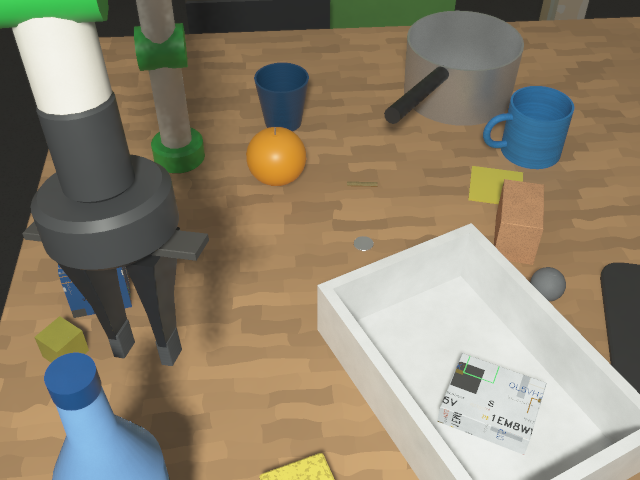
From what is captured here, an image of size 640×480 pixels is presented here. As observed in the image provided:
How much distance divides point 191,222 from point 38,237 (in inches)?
19.39

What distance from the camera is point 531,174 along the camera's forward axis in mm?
1045

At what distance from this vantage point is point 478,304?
0.876 m

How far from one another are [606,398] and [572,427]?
0.168 ft

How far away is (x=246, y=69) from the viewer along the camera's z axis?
4.034ft

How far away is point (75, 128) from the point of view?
41.0 cm

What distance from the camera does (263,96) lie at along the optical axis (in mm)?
1065

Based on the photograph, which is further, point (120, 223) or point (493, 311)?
point (493, 311)

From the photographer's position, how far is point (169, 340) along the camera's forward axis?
522 mm

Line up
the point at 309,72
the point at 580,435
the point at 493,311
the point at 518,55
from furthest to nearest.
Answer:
1. the point at 309,72
2. the point at 518,55
3. the point at 493,311
4. the point at 580,435

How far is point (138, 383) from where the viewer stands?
0.803m

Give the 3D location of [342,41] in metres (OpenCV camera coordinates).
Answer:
(0.038, -0.338, 1.291)

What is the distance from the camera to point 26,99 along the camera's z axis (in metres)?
2.725

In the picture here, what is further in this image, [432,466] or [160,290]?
[432,466]

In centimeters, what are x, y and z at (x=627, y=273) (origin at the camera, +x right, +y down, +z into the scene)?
(36.5, 4.0, 90.1)

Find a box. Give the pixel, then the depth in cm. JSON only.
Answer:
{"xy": [492, 403], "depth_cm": 75.0}

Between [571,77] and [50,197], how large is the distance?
977 millimetres

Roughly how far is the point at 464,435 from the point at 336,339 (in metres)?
0.162
